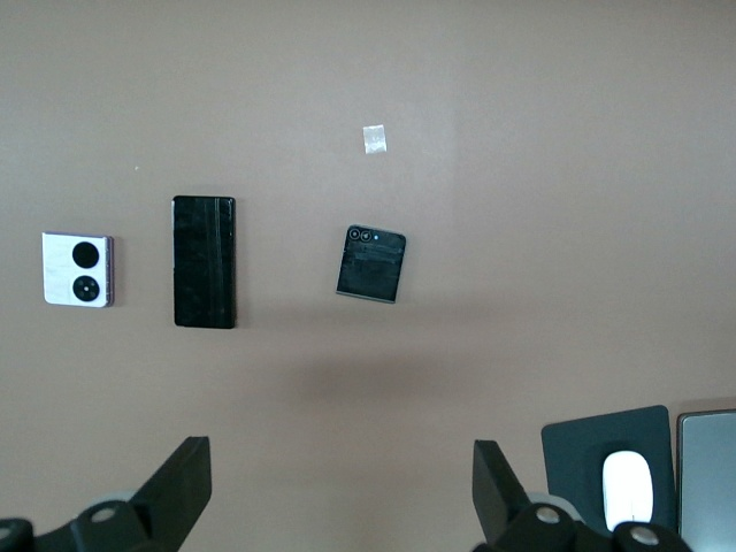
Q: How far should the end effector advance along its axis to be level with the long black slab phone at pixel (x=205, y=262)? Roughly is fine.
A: Still 14 in.
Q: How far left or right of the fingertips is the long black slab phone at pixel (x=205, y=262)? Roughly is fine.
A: Approximately 7 in left.
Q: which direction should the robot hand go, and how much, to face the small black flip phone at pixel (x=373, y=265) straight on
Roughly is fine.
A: The offset is 0 in right and 2 in up.
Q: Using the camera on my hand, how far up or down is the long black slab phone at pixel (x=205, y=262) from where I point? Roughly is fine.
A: Target offset 2 in up.
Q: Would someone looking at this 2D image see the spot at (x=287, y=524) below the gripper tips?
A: Yes.
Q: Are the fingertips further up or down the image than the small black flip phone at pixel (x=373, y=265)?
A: In the image, the fingertips appear further down.
